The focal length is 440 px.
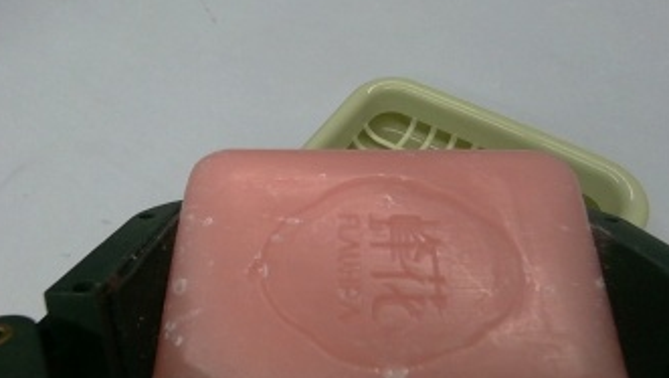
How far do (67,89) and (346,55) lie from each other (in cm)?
17.0

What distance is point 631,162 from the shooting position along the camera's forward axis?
19.7cm

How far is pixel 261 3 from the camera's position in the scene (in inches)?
11.57

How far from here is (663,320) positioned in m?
0.065

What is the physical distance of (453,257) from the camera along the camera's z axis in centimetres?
7.2

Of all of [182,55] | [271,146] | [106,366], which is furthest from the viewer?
[182,55]

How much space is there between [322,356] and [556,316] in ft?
0.121

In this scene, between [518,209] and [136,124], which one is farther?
[136,124]

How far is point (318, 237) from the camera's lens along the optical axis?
7.4cm

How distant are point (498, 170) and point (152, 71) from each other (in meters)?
0.243

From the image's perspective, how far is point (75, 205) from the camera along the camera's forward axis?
21.9cm

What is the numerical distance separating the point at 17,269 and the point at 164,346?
7.12 inches

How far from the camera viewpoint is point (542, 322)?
2.62 inches

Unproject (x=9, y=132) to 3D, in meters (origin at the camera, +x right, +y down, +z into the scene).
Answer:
(-0.187, -0.032, 0.252)

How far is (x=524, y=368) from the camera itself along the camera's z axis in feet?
0.207

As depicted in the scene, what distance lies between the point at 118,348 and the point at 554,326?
0.066 m

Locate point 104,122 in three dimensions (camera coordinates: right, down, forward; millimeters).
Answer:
(-130, -37, 249)

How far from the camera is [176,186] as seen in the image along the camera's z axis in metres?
0.218

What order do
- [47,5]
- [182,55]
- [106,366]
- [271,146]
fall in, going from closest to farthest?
[106,366]
[271,146]
[182,55]
[47,5]

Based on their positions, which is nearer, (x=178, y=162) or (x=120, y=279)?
(x=120, y=279)

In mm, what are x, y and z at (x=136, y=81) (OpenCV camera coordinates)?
(-118, -64, 265)

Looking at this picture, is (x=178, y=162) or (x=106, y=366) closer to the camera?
(x=106, y=366)

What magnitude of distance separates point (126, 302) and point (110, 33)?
0.283m
